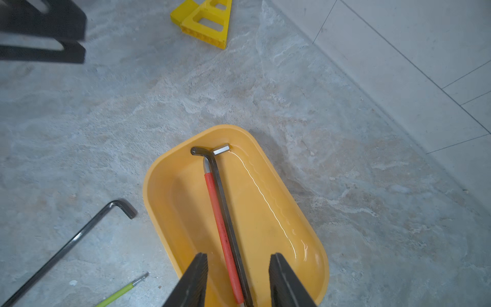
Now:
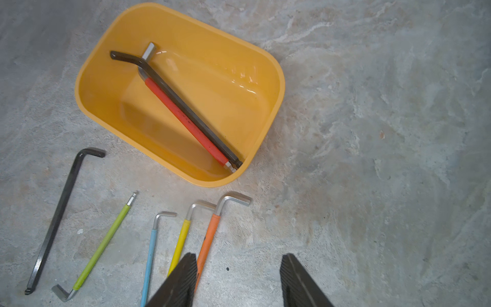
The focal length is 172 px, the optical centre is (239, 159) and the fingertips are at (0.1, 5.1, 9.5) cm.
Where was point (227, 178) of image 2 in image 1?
out of view
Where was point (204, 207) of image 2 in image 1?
out of view
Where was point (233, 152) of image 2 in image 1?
[251, 296]
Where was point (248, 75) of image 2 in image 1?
[292, 227]
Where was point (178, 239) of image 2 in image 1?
out of view
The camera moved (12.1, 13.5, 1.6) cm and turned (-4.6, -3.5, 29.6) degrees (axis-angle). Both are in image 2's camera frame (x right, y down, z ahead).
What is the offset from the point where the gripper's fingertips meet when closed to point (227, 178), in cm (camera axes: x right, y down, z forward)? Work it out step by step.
In image 1: out of view, so can't triangulate
Estimated depth: about 17.8 cm
Right of the camera: about -1.3 cm
Down from the camera: about 1.8 cm
Offset = (right, down, depth) - fingertips = (-1.3, 1.8, 17.8) - (0.1, 5.1, 9.5) = (-1.4, -3.3, 8.3) cm
Would closing now pinch that exact spot? no
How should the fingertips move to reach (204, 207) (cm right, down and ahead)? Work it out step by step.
In image 1: out of view, so can't triangulate
Estimated depth: about 23.4 cm
Right of the camera: about -4.8 cm
Down from the camera: about 5.9 cm
Offset = (right, down, depth) - fingertips = (-4.8, 5.9, 23.4) - (0.1, 5.1, 9.5) = (-4.9, 0.8, 13.9) cm
Would closing now pinch that exact spot? no
